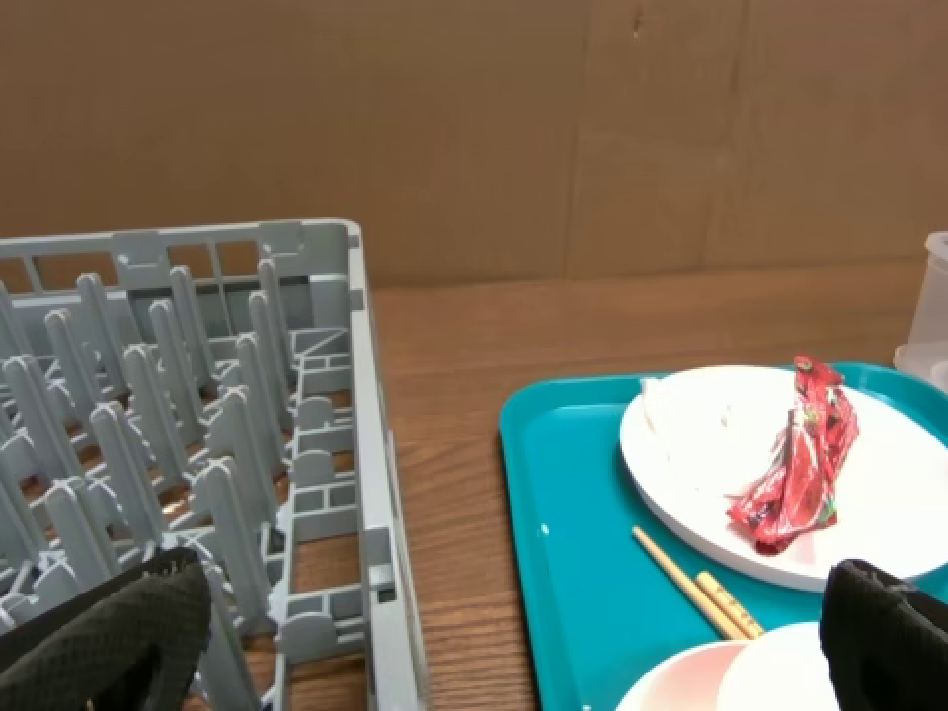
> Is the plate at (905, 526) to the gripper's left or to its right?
right
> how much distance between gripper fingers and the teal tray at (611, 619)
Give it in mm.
214
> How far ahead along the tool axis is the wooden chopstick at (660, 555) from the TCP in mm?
169
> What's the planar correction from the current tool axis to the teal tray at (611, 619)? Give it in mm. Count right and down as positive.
42, 160
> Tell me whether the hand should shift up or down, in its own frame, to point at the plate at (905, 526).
down
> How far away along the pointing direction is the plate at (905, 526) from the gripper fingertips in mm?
190
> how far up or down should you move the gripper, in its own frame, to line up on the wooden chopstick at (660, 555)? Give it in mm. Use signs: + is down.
153
